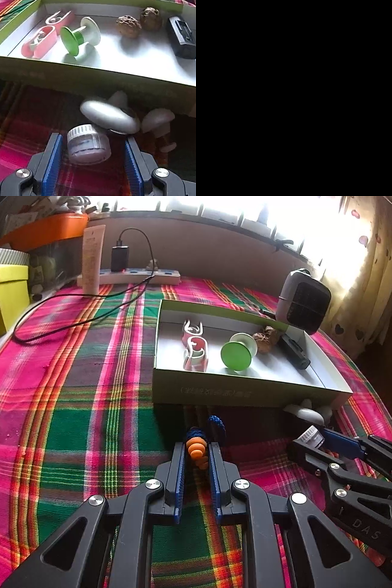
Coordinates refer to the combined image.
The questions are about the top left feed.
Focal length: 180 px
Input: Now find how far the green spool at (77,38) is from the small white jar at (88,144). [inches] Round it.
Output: 4 inches
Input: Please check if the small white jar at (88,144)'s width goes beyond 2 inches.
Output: no
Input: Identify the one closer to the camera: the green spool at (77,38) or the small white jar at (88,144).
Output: the small white jar
